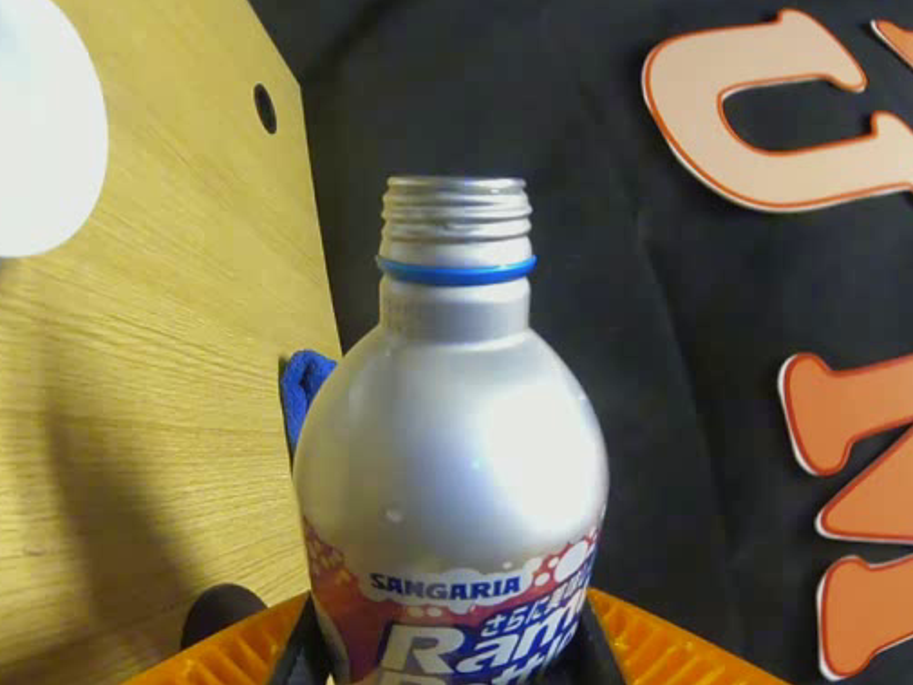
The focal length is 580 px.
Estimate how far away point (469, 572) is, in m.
0.09
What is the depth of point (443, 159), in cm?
58.7
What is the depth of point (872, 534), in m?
0.38
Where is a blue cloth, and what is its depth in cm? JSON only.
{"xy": [302, 369], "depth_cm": 44.9}
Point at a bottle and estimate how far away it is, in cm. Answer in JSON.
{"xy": [447, 469], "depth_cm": 8.5}
